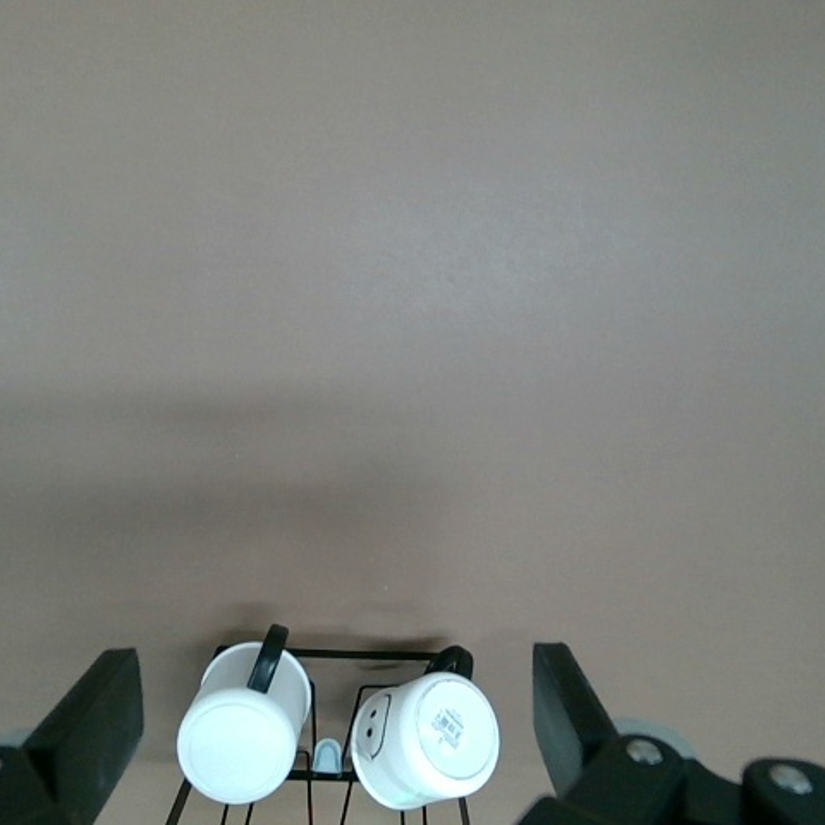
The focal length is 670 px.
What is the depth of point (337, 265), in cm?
58.1
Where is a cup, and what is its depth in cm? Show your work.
Pixel: (238, 734)
Edges: (199, 691), (298, 736)
Size in pixels = sqrt((298 - 199)^2 + (736 - 691)^2) = 109 px
Real size ≈ 8.3 cm
Distance from the camera = focal length * real size / size in pixels = 670 * 8.3 / 109 = 51.0 cm
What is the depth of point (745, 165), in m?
0.57
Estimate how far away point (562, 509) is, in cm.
62.1
